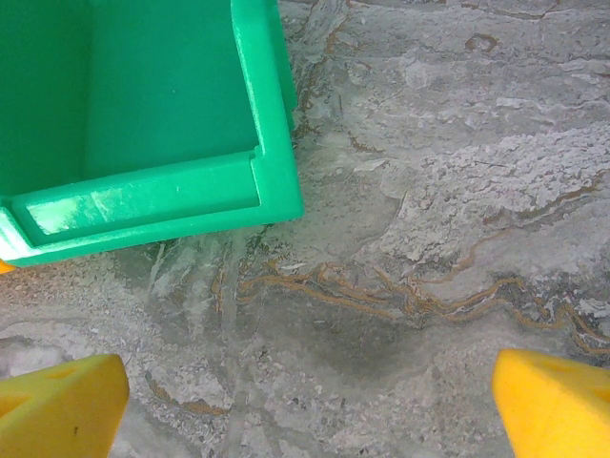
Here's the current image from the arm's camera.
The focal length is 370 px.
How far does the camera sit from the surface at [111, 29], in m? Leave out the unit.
0.217
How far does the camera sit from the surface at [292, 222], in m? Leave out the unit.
0.169
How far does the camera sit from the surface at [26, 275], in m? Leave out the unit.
0.180
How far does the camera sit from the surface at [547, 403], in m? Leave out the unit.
0.074
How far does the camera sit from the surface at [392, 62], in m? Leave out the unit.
0.188
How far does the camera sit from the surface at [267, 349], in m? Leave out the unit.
0.154
